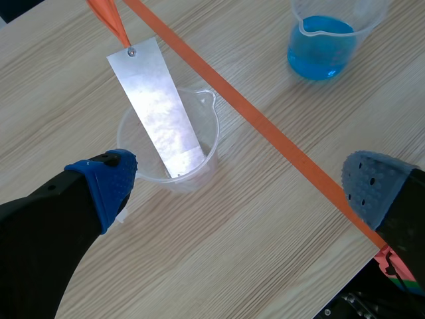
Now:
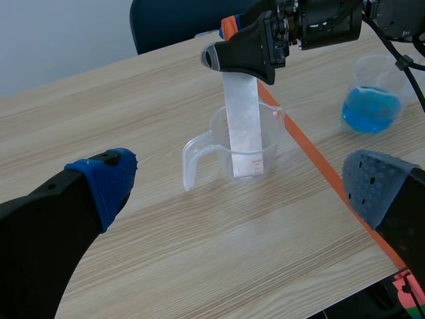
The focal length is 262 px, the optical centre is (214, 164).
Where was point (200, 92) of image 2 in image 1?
[104, 68]
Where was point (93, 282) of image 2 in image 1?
out of view
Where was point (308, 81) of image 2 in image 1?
[238, 20]
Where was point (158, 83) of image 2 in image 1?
[44, 68]
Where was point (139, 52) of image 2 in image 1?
[7, 19]
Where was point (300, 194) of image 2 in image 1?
[259, 185]
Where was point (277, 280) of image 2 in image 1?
[255, 302]
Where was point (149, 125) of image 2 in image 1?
[49, 136]
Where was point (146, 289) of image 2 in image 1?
out of view
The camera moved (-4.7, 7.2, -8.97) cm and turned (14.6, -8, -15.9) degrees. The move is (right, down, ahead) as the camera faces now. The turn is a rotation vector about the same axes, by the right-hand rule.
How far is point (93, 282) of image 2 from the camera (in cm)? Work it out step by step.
Match in image 1: out of view, so can't triangulate
Depth by eye ~ 31.3 cm
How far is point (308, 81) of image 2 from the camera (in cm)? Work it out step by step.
Match in image 1: (238, 20)
Lens distortion: small
With the camera's turn undone = (238, 20) rotated by (-14.6, 8, 15.9) degrees = (299, 110)
Disparity in y = 110 - 81 = 29 px
Pixels from centre = 110 - 164 = -54 px
Depth = (focal length * move down - pixels from centre * move ahead) / disparity = (262 * 7.2 - (-54) * (-8.97)) / 29 = (1886.4 - 484.38) / 29 = 1402.02 / 29 = 48.3 cm
